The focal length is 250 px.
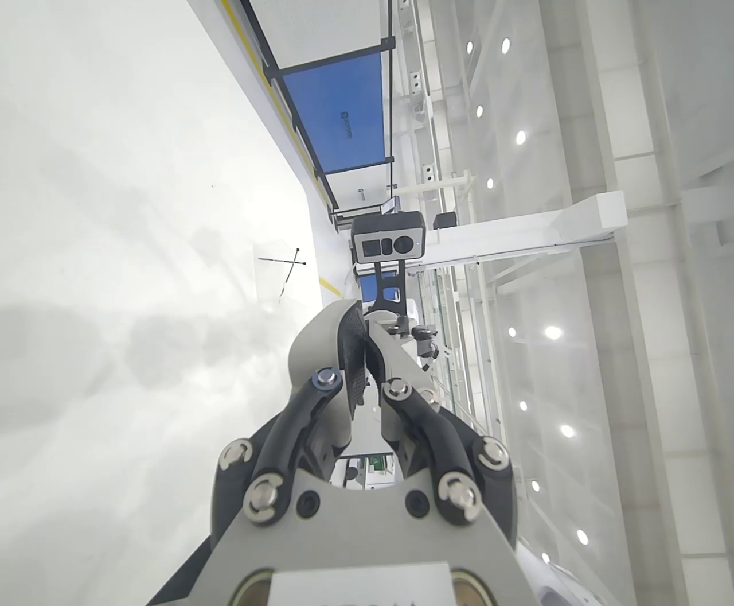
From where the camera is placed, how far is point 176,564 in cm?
21.3

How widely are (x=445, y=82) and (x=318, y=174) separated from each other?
323.6cm

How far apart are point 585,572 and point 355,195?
5088 millimetres

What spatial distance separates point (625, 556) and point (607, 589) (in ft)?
2.007

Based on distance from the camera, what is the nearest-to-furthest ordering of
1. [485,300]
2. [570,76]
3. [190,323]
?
[190,323]
[570,76]
[485,300]

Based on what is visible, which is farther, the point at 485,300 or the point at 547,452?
the point at 485,300

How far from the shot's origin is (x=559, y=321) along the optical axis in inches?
117.52

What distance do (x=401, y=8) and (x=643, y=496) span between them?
20.840ft

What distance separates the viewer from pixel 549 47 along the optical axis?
2.652 m

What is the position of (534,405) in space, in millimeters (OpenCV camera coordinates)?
(2461, 1396, 3519)

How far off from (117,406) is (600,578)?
4.813m

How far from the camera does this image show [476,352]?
4.517 m

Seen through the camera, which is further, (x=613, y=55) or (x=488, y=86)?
(x=488, y=86)

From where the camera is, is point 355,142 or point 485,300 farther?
point 485,300

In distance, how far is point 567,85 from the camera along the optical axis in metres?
2.533

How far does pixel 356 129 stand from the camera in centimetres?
195.3

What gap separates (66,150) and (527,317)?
418.8 centimetres

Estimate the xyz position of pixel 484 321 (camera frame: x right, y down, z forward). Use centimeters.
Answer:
(216.7, 29.6, 429.8)

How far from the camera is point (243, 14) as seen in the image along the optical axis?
1.282 metres

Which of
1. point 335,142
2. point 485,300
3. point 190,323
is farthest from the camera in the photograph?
point 485,300

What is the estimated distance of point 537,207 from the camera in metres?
3.008

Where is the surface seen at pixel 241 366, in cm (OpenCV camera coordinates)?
(-15.3, 8.3, 33.8)

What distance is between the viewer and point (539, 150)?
9.491ft
